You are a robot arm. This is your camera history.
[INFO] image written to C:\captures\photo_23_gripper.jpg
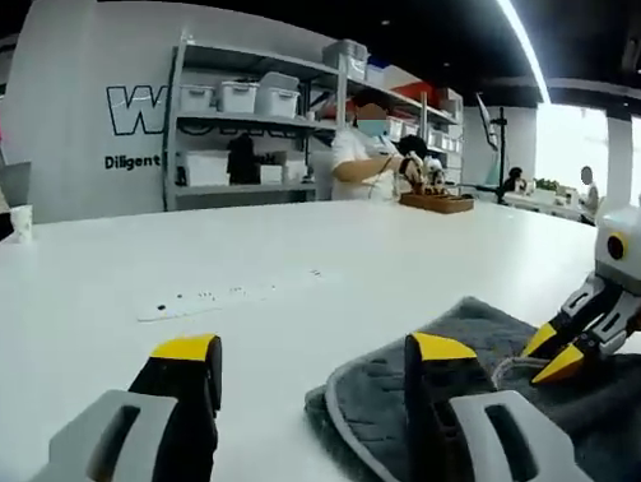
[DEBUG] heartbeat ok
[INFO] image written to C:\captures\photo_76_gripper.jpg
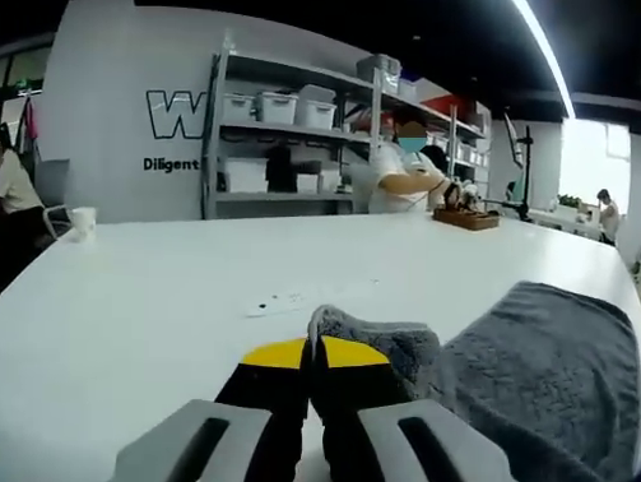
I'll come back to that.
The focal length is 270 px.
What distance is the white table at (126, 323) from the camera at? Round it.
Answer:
0.3 m
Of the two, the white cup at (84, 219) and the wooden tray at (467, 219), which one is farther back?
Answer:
The wooden tray
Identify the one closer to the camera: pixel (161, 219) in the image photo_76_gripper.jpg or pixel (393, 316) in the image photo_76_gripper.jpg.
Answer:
Pixel (393, 316) in the image photo_76_gripper.jpg
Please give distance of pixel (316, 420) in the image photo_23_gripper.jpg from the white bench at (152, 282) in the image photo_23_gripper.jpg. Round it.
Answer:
0.3 m
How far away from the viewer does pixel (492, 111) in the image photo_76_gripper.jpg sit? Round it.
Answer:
4.5 m
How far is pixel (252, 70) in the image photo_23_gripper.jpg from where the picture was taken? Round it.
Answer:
2.1 m
